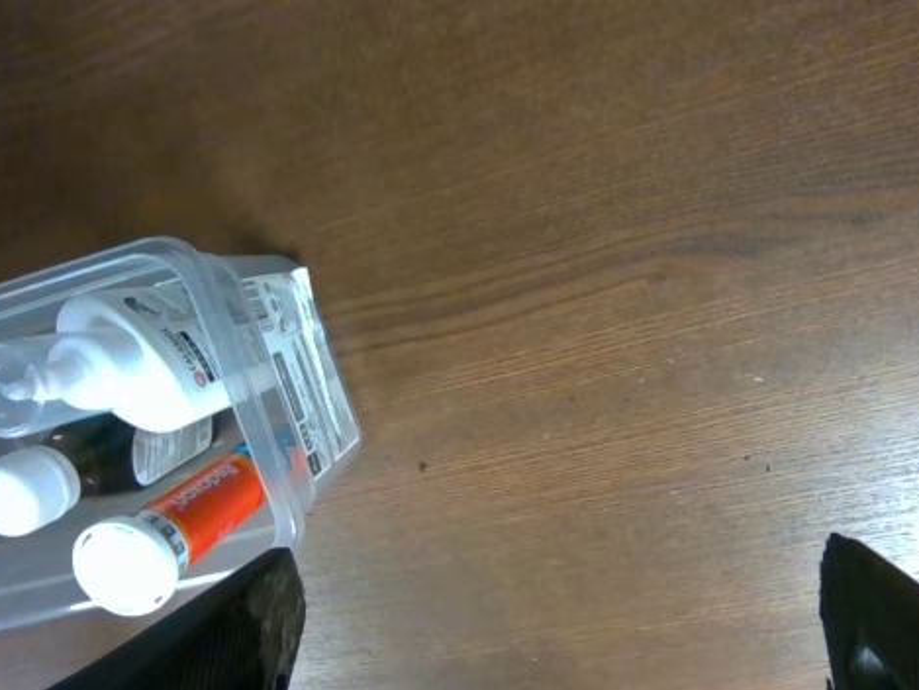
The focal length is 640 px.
Query: From the camera's view, which side of the gripper is the white cap seen at (24, 489) not on, left or right?
(1) left
(2) right
Result: 2
Query: If I flick the white cap seen at (24, 489) sideways toward whichever left-or-right border of the image is farthest, does it go left or right?
(1) right
(2) left
Result: 1
Query: If the bottle seen at (98, 457) were slid straight up to the top edge of the photo, would it still be in the right half?
(1) no
(2) yes
Result: 1
